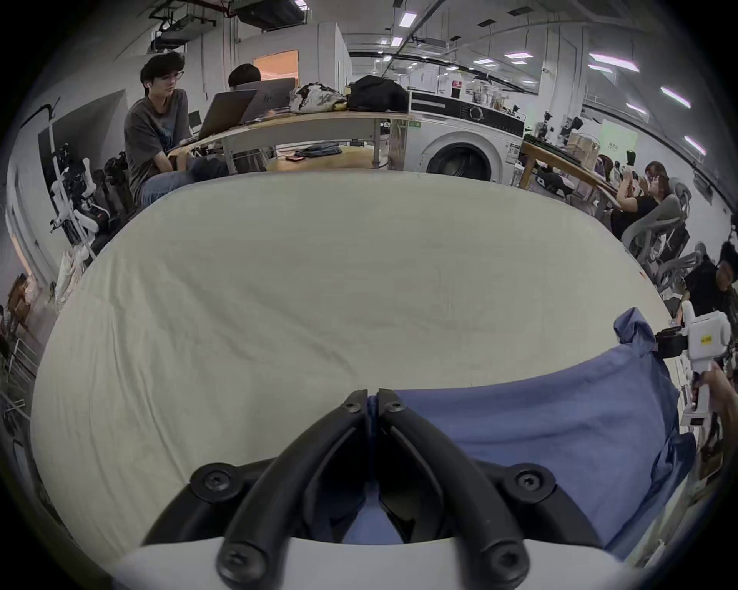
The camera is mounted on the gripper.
Quick one: pixel (216, 446) or pixel (338, 216), which is farther out from the camera?
Answer: pixel (338, 216)
Depth of pixel (273, 214) from the viewer? Give it in cm. Leave out the unit.
Answer: 39.1
What's the z-distance of pixel (524, 173) from the camera? Give it in cm. Leave out the unit.
Answer: 87.6
